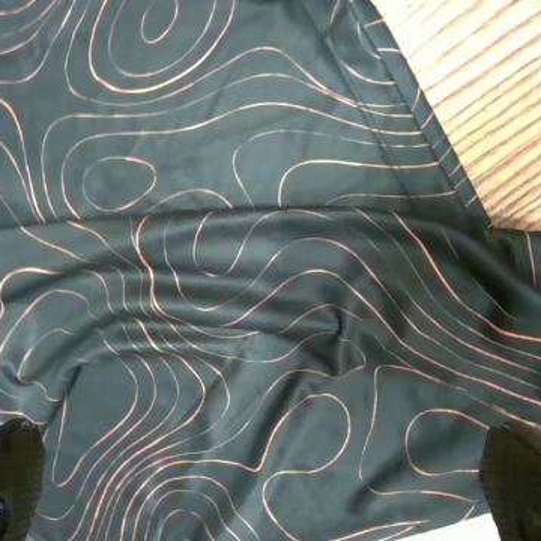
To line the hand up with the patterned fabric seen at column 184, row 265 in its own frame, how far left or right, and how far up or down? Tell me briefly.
Go 1.7 inches left and 1.5 inches down.
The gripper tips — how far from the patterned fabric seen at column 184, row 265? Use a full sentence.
Right now, the patterned fabric is 7.1 inches from the gripper tips.
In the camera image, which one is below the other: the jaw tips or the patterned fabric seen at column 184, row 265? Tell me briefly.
In the camera image, the jaw tips are below the patterned fabric seen at column 184, row 265.
